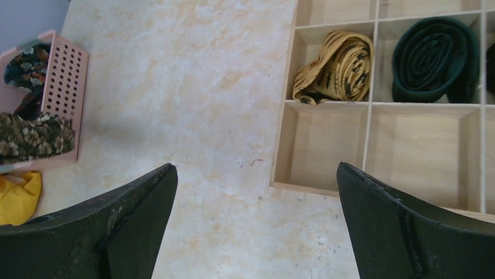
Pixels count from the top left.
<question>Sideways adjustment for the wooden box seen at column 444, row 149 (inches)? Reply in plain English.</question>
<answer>In the left-right direction, the wooden box seen at column 444, row 149 is displaced from the claw by 8.6 in to the right.</answer>
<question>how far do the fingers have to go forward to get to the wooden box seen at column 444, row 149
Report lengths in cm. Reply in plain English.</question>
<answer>The axial distance from the jaws to the wooden box seen at column 444, row 149 is 10.7 cm.</answer>
